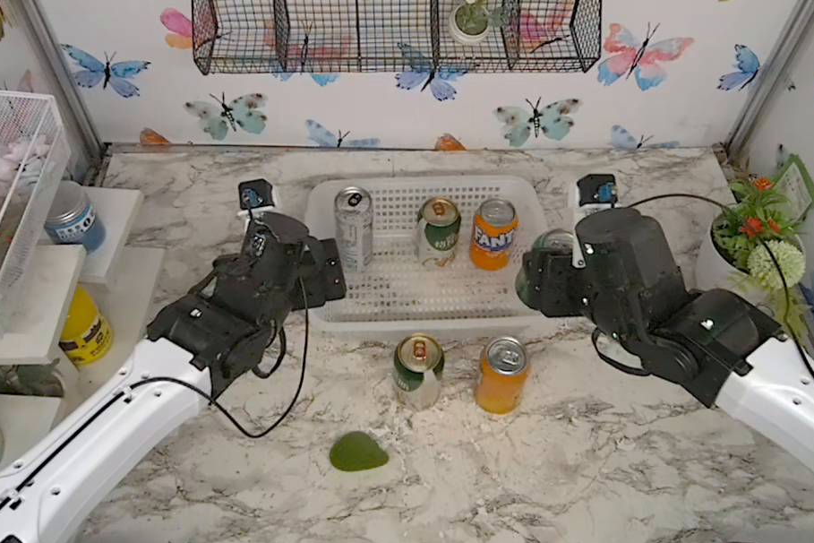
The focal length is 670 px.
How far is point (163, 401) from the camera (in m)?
0.506
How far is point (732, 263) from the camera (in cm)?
93.3
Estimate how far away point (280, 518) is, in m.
0.834
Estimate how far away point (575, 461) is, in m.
0.879
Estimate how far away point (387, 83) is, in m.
1.157
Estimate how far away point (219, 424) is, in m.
0.910
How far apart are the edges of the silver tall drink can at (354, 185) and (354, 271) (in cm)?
14.1
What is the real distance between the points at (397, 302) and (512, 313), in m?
0.173
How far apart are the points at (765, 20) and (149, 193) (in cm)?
104.5
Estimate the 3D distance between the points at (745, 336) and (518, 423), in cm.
44.8
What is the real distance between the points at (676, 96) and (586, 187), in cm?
60.4
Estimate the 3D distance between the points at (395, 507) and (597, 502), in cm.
25.4
